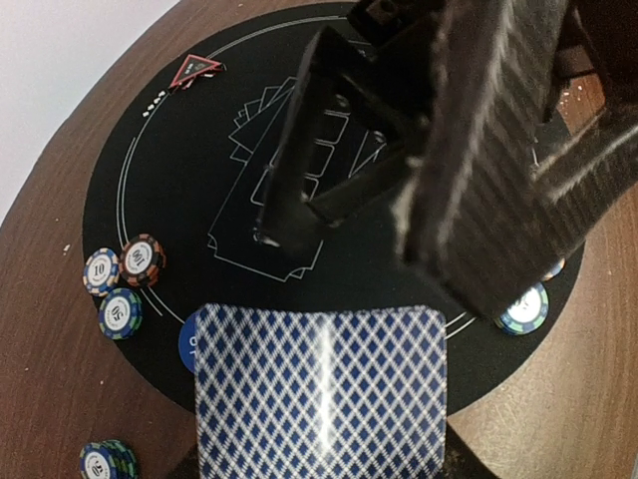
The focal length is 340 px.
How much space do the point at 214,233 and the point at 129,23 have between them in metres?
0.442

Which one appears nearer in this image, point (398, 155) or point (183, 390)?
point (398, 155)

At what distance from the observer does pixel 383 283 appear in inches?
8.52

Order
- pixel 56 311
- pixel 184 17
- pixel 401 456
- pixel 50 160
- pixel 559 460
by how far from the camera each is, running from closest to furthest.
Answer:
pixel 401 456 < pixel 559 460 < pixel 56 311 < pixel 50 160 < pixel 184 17

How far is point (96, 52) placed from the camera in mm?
358

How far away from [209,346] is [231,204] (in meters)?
0.202

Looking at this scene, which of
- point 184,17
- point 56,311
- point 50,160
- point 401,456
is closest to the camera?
point 401,456

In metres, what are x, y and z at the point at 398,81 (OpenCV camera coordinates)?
(0.027, -0.064, 0.115)

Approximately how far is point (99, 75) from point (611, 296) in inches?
26.17

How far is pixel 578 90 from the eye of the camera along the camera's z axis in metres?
0.277

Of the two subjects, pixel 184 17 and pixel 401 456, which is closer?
pixel 401 456

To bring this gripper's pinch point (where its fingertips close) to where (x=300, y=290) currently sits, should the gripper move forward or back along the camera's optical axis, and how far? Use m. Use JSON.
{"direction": "forward", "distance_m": 0.127}

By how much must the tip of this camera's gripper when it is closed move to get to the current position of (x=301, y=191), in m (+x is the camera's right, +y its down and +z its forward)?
(-0.009, -0.071, 0.008)

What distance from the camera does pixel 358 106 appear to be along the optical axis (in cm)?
11.5

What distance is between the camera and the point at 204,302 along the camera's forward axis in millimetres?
224

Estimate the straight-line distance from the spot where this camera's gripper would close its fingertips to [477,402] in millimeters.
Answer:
135

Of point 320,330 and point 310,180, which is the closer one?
point 320,330

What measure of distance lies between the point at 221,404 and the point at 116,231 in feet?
0.856

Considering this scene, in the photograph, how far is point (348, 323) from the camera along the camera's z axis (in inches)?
2.98

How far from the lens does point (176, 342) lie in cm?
21.4

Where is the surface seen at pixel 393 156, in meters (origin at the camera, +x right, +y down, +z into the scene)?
(0.023, -0.033, 0.115)

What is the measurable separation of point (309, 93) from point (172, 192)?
8.24 inches

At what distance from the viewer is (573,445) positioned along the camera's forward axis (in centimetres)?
15.8

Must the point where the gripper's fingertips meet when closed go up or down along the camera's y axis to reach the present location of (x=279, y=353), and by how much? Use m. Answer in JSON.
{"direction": "up", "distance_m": 0.030}

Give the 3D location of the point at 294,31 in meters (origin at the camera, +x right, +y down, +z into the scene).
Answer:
(-0.040, -0.263, 0.346)

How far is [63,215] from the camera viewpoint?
0.279m

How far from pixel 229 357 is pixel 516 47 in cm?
7.2
